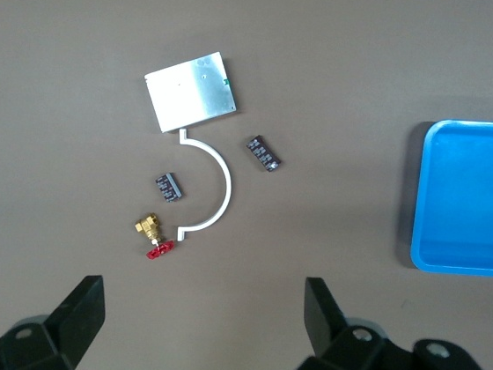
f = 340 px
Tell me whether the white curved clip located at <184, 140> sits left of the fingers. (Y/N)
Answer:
Y
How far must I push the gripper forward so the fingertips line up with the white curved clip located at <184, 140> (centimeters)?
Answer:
42.7
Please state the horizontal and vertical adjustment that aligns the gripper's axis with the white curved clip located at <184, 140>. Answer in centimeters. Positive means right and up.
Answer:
[-6.1, 7.0]
